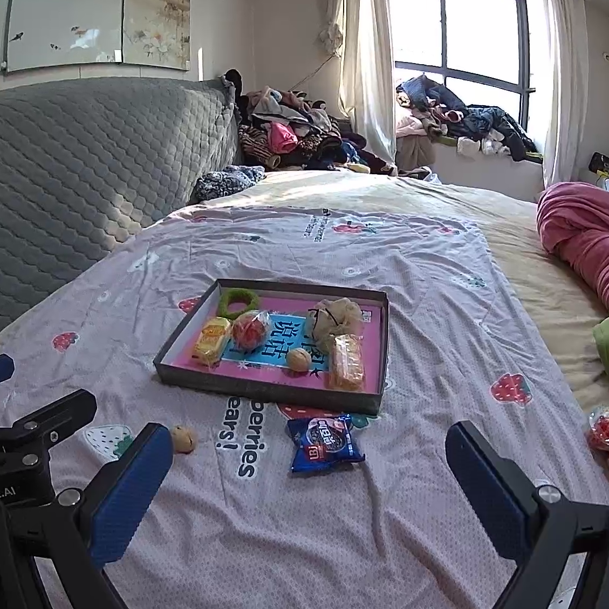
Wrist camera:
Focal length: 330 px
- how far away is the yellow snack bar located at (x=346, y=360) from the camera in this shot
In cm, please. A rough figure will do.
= 41
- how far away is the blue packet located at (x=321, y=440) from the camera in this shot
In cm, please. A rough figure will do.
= 32
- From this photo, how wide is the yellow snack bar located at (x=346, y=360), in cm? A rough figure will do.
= 4
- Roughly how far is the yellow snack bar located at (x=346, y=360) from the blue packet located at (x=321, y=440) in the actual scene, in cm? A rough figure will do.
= 12
